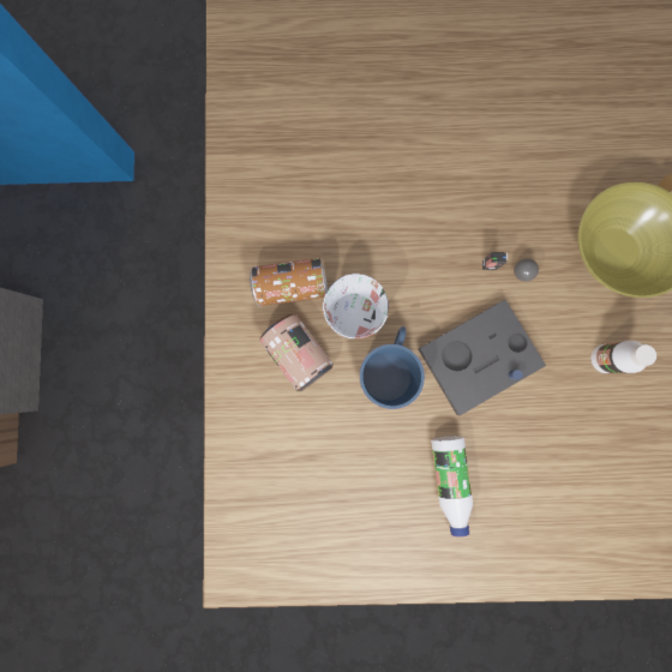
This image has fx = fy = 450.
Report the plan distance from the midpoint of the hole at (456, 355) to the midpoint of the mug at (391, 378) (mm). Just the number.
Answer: 120
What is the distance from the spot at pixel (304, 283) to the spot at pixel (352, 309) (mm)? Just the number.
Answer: 103
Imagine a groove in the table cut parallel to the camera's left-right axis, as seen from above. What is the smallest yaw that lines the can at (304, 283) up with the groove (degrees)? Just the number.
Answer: 8
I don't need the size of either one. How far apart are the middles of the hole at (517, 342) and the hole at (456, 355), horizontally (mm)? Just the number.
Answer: 104
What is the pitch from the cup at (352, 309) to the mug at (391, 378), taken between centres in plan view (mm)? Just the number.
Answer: 120
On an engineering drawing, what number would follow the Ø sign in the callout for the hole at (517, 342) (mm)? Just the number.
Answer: 33
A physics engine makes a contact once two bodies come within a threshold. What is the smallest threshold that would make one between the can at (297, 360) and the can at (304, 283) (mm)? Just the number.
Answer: 22
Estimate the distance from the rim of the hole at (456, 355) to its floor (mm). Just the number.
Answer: 13
